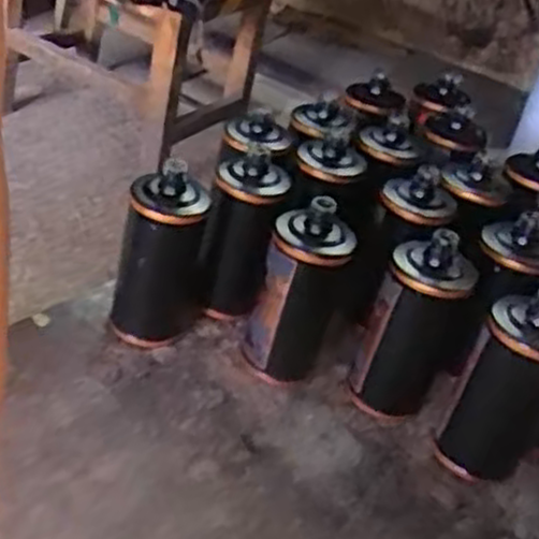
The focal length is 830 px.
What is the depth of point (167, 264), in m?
0.79
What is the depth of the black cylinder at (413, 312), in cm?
79.0
